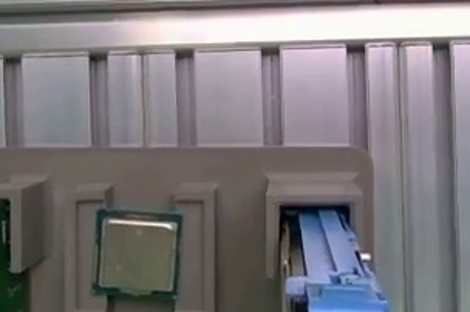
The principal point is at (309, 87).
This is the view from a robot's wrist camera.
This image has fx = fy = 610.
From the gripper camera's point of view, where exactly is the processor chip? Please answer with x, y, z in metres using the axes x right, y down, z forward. [-0.074, 0.071, 0.260]
